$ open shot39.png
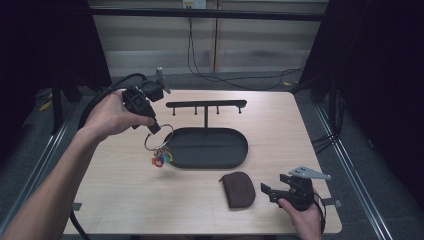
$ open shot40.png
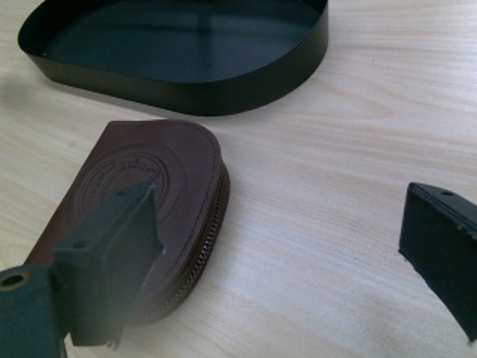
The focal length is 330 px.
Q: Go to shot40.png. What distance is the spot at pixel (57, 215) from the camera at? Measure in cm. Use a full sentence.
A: Looking through the camera, the spot at pixel (57, 215) is about 17 cm away.
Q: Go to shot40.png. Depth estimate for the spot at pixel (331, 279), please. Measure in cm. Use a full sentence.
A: The scene depth at the spot at pixel (331, 279) is 15 cm.
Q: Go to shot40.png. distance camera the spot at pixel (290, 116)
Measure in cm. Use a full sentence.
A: The camera's distance to the spot at pixel (290, 116) comes out to 21 cm.
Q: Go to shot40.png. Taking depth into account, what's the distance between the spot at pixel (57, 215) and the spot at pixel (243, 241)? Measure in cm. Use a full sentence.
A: The actual distance between the spot at pixel (57, 215) and the spot at pixel (243, 241) is close to 10 cm.
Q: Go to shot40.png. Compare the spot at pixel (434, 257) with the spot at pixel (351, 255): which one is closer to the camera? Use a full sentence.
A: Of the spot at pixel (434, 257) and the spot at pixel (351, 255), the lower depth value goes to the spot at pixel (434, 257).
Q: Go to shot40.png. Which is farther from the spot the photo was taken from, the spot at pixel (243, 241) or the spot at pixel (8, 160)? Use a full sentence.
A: Of the spot at pixel (243, 241) and the spot at pixel (8, 160), the more remote from the camera is the spot at pixel (8, 160).
